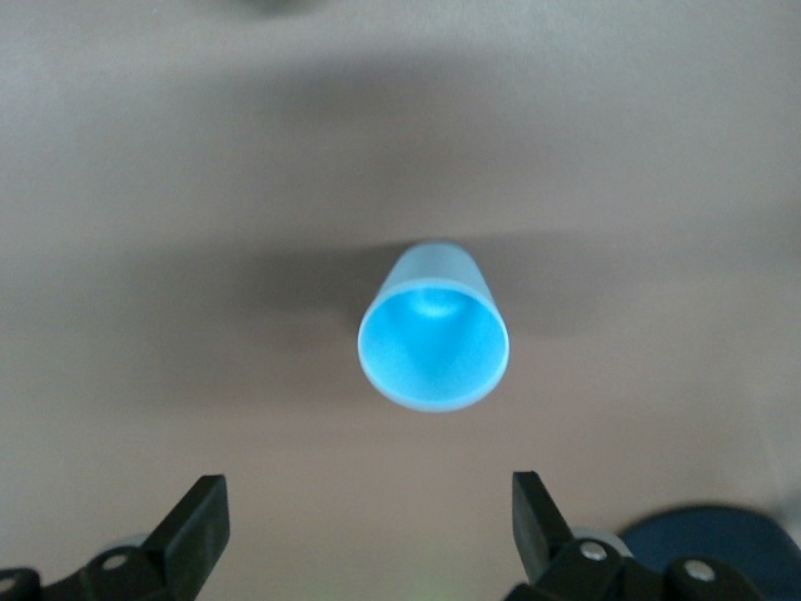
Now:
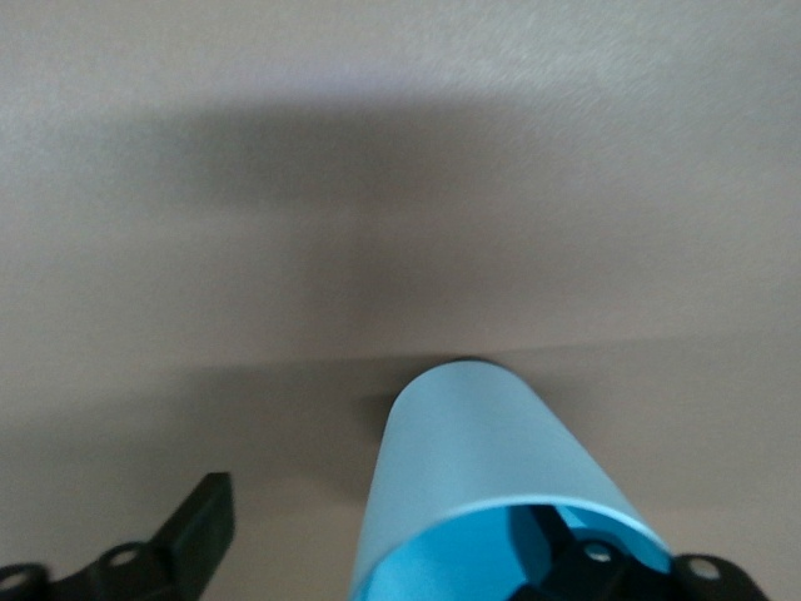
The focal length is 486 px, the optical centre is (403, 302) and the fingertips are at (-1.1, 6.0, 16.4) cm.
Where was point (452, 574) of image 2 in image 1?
[417, 362]
